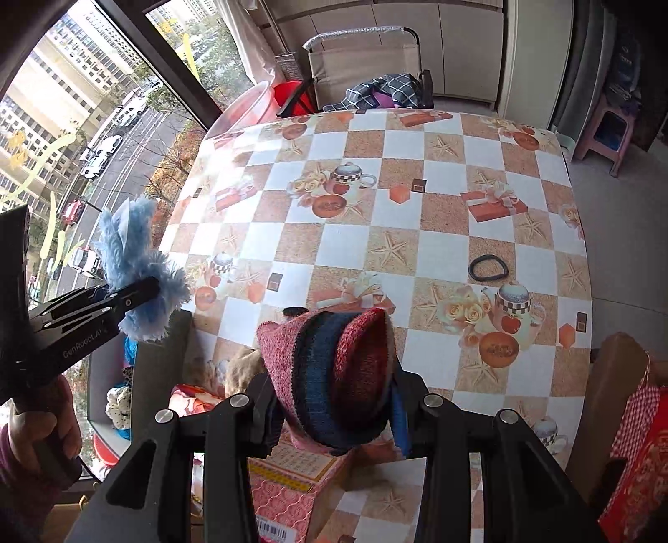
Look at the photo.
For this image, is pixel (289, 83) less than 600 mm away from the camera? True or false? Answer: false
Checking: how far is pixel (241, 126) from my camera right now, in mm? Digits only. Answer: 700
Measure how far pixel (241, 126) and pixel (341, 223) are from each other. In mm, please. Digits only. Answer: 651
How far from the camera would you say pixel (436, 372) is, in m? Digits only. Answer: 0.265
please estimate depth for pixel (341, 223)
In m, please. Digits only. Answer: 0.353
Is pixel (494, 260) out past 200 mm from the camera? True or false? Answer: true
